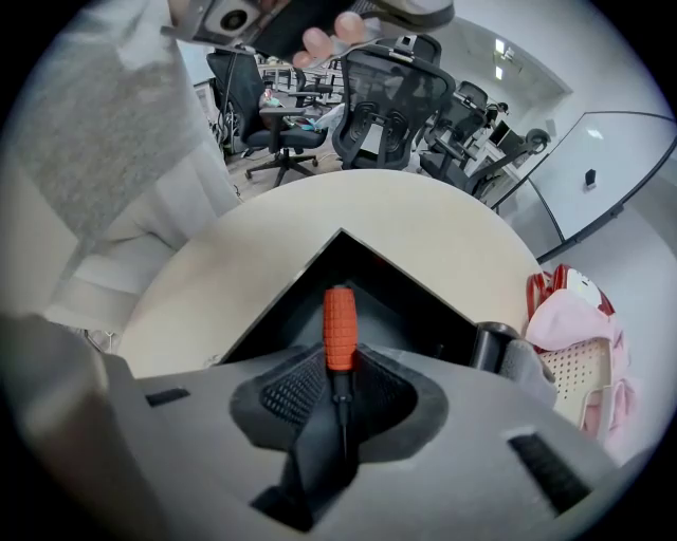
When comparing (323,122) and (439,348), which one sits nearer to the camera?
(439,348)

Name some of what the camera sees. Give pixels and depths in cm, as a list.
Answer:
- box (418,317): 12.3 cm
- screwdriver (339,327): 11.4 cm

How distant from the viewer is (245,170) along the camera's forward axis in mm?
1374

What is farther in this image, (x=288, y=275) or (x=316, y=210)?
(x=316, y=210)

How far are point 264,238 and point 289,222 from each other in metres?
0.031

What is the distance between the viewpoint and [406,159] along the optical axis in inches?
31.09

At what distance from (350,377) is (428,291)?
0.085m

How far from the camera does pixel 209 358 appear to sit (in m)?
0.095

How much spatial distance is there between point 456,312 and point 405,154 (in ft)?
3.298

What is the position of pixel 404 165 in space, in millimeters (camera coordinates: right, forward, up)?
(383, 821, 605)

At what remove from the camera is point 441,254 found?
19.2 centimetres

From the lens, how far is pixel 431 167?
1030 millimetres

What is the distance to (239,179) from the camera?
130.6 centimetres

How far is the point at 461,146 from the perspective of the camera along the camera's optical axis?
42.64 inches

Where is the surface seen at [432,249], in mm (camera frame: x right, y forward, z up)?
(119, 190, 22)

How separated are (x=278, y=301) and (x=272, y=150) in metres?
1.190

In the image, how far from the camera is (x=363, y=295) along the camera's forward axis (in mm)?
143

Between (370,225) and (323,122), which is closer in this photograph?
(370,225)
